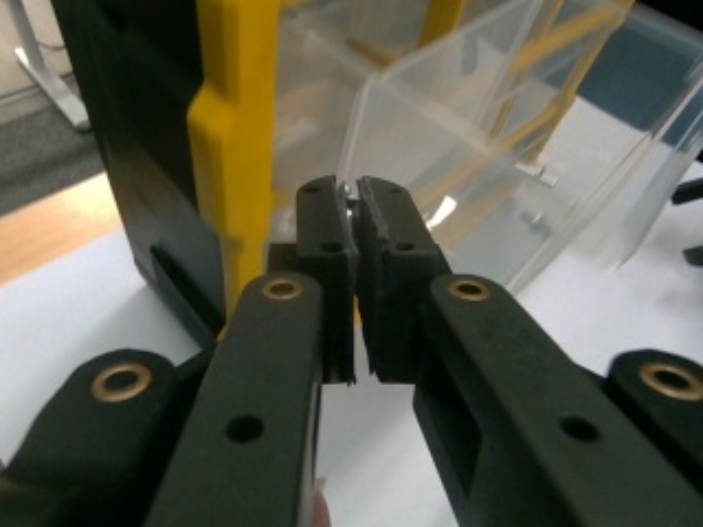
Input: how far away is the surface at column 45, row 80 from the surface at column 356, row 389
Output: About 171.5 cm.
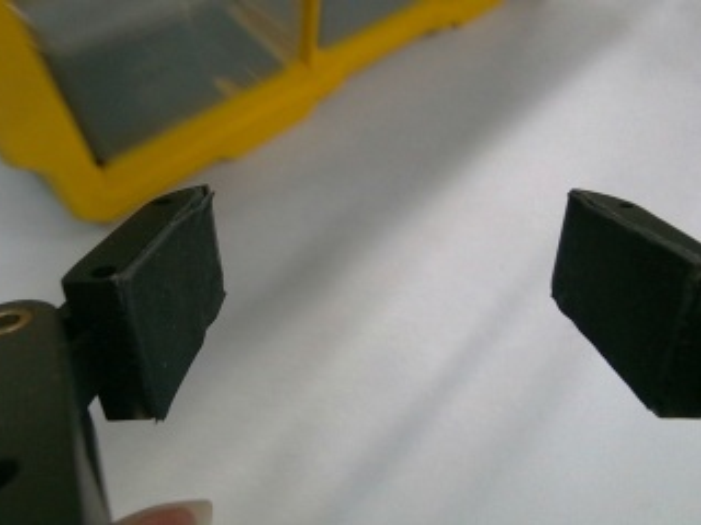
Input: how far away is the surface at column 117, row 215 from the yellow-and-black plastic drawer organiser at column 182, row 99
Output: About 5.9 cm.
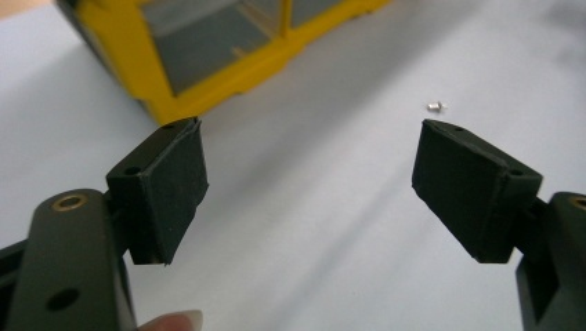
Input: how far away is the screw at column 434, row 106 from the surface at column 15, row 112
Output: About 36.3 cm.
